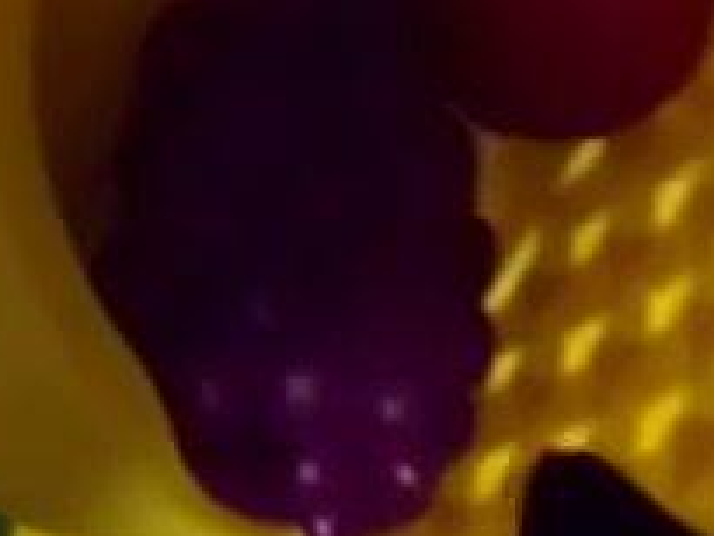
Input: Is the camera more than 13 cm away from point (409, 227)? Return a boolean.
Output: True
Input: Tell me the distance from the camera to point (172, 363).
Output: 19.2 cm
Input: Depth of point (137, 182) from the viewer?
Output: 19.6 cm
Input: Point (569, 245): less than 30 cm from camera? Return a boolean.
Output: True
Input: What's the distance from my viewpoint to point (416, 398)?
Output: 20.2 cm
Input: Quick one: depth of point (524, 130)?
Output: 20.4 cm
Input: how far between point (482, 81) and point (172, 363)
Output: 6.1 cm
Input: How far does the camera sit from point (482, 81)?
Output: 19.7 cm
